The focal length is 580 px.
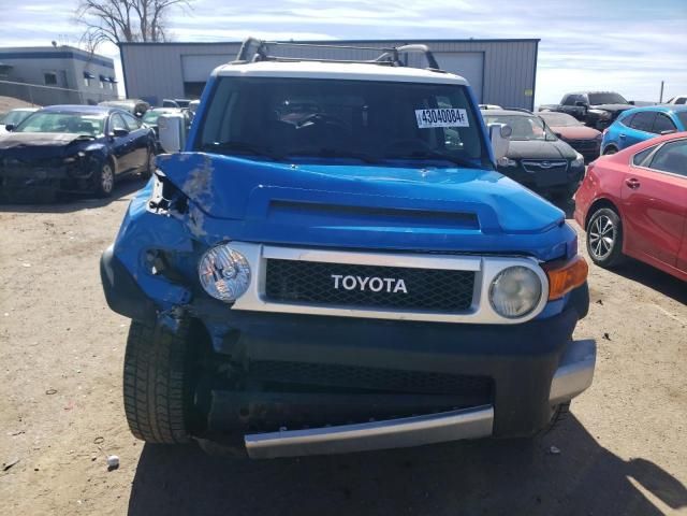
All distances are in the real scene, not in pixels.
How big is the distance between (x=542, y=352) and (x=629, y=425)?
1597 mm

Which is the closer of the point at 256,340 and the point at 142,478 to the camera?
the point at 256,340

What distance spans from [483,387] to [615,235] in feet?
14.9

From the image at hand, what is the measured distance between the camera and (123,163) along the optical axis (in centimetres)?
1116

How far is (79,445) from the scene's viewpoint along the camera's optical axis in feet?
10.4

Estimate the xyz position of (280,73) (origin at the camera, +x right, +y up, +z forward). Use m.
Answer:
(-0.40, 1.18, 3.70)

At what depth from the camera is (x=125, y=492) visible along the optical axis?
281 cm

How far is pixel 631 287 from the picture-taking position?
596 centimetres

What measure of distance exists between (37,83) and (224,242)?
54.2m

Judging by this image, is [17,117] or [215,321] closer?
[215,321]

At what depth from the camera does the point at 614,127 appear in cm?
1245

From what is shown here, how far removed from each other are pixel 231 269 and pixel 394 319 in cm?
68

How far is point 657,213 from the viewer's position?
5.54 metres

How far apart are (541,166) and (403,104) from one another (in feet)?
21.9

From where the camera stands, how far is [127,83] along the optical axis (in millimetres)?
32656

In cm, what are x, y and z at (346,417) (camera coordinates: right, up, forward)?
(1, -66, 238)

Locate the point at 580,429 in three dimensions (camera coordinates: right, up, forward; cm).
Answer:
(141, -102, 345)

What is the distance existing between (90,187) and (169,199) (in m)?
8.34

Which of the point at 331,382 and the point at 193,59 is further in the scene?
the point at 193,59

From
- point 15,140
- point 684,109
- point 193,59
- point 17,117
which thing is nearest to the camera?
point 15,140

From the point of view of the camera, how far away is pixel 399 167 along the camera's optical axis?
3.32m

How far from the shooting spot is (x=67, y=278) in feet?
19.4

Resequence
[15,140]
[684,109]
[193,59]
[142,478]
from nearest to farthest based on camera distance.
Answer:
[142,478]
[15,140]
[684,109]
[193,59]
